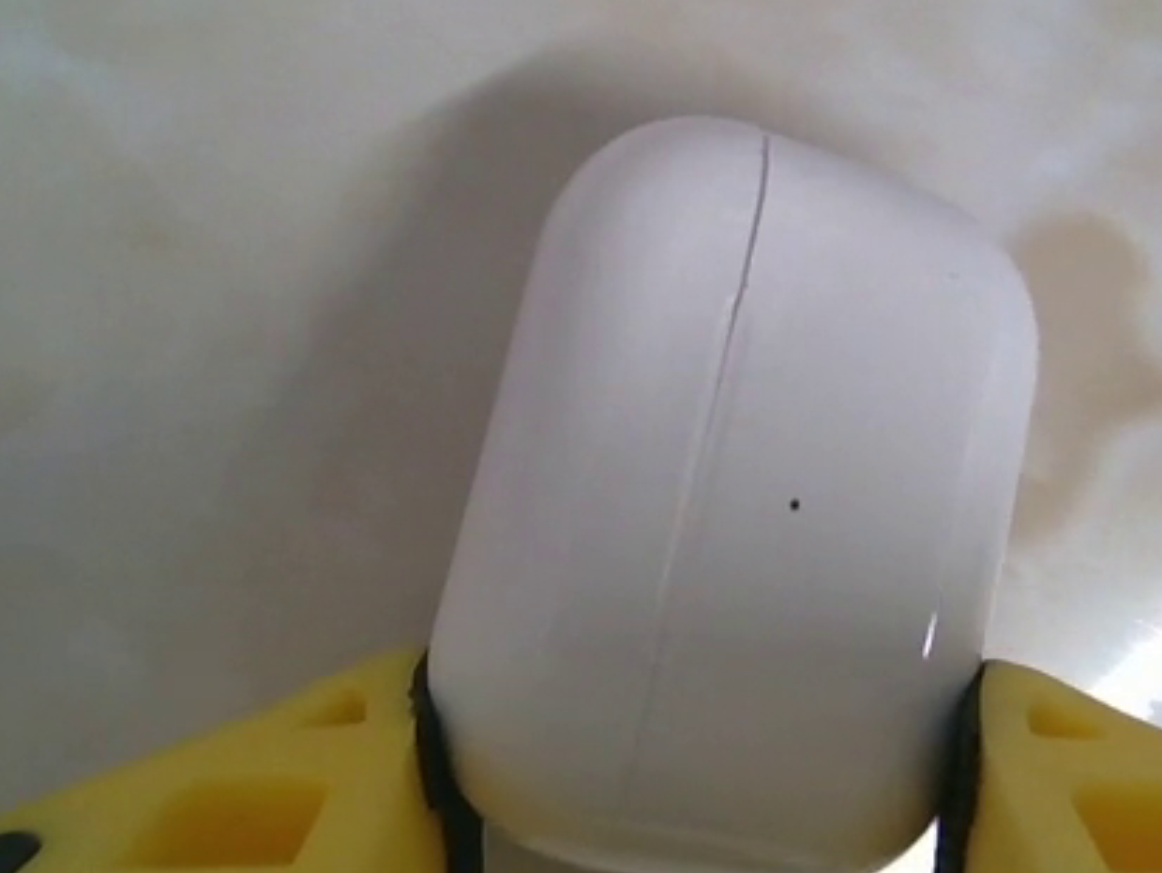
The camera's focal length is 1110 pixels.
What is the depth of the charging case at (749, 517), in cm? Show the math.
Real span ~ 4.1 cm
Endpoints: (486, 446), (991, 583)
Span in pixels = sqrt((991 - 486)**2 + (583 - 446)**2) = 523 px
Distance = focal length * real span / span in pixels = 1110 * 4.1 / 523 = 8.7 cm
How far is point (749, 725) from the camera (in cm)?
8.0
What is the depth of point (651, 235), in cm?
8.2
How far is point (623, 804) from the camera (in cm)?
7.9
